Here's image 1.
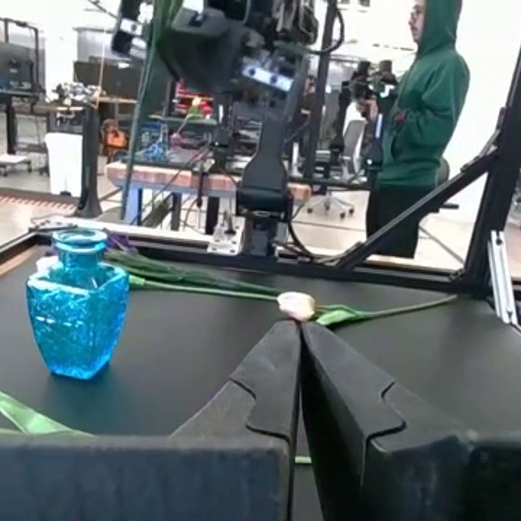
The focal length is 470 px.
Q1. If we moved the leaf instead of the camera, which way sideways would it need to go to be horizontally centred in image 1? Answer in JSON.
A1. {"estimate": "right"}

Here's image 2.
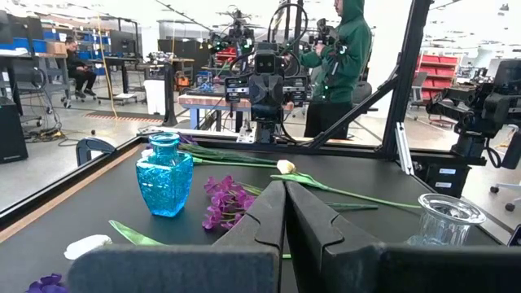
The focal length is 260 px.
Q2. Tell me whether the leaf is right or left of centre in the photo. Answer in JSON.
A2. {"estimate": "left"}

